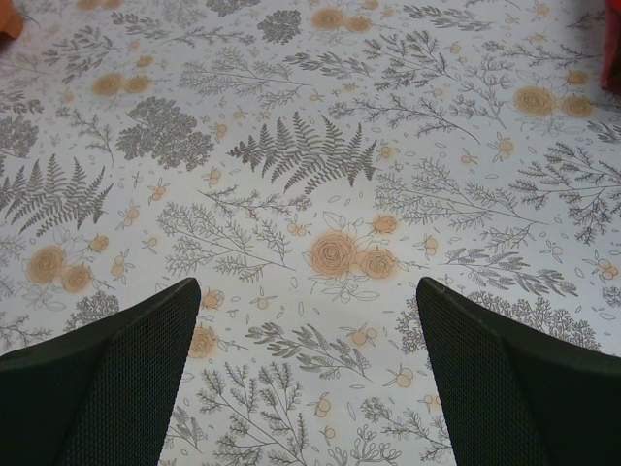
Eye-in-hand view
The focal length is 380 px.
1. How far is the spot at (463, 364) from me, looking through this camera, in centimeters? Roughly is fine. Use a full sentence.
From the lens, the spot at (463, 364) is about 10 cm away.
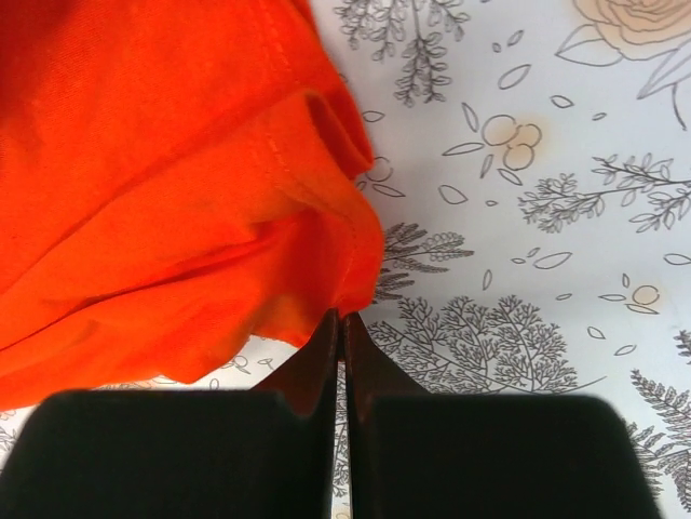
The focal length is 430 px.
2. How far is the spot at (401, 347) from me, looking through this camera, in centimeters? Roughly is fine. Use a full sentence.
From the lens, the spot at (401, 347) is about 16 cm away.
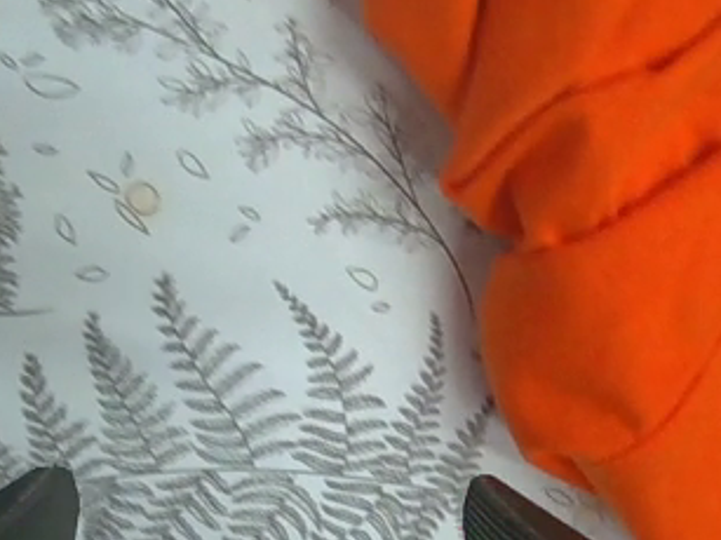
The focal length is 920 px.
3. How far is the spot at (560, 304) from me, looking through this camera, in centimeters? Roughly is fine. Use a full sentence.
From the lens, the spot at (560, 304) is about 21 cm away.
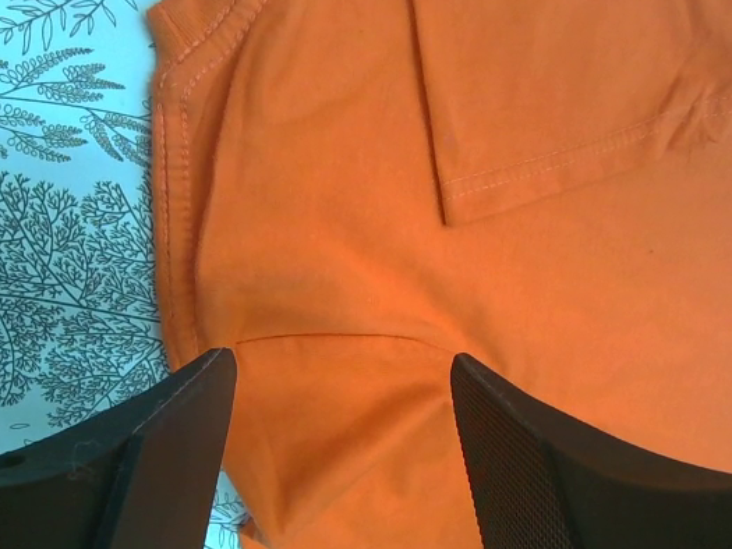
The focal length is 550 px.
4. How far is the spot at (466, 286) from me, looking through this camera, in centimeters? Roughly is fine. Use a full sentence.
From the lens, the spot at (466, 286) is about 24 cm away.
